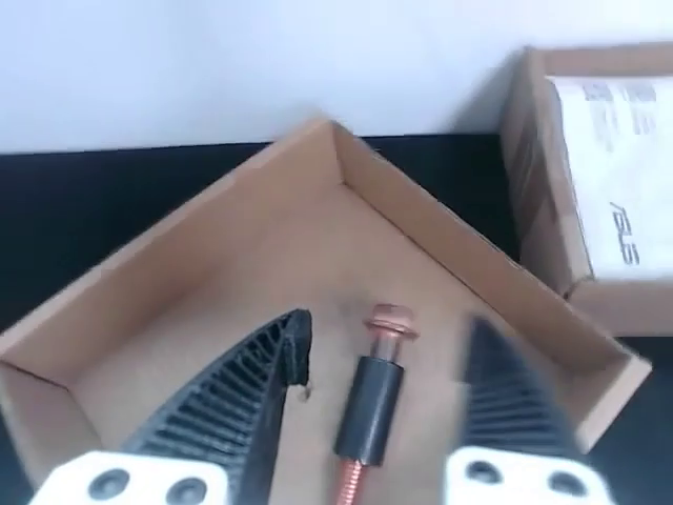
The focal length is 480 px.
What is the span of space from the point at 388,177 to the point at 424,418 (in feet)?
0.31

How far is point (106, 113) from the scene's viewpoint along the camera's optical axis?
0.25 metres

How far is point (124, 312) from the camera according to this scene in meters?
0.20

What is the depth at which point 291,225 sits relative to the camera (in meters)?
0.23

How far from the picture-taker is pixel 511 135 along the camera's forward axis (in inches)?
8.58

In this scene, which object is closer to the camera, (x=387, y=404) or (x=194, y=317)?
(x=387, y=404)

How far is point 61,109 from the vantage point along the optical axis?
0.25 metres

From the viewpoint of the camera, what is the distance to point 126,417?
0.626 ft

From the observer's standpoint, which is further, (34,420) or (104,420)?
(104,420)

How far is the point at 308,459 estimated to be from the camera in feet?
0.58

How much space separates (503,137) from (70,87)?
214 millimetres

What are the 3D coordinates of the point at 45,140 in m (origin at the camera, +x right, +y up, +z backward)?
(-0.157, 0.057, -0.263)

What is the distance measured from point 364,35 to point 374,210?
0.08 metres

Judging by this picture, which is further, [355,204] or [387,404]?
[355,204]

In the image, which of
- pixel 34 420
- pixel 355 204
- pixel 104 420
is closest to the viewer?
pixel 34 420

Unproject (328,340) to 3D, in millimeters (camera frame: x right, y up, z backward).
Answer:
(-2, -39, -198)

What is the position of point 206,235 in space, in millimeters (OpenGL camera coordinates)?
(-53, 4, -202)

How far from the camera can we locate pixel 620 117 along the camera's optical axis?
188mm

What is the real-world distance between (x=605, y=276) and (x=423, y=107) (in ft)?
0.41

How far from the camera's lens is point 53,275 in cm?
22.9

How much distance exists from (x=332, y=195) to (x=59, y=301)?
0.12 metres

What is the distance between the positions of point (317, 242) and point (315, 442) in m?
0.09

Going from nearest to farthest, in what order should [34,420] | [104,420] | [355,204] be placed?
[34,420], [104,420], [355,204]
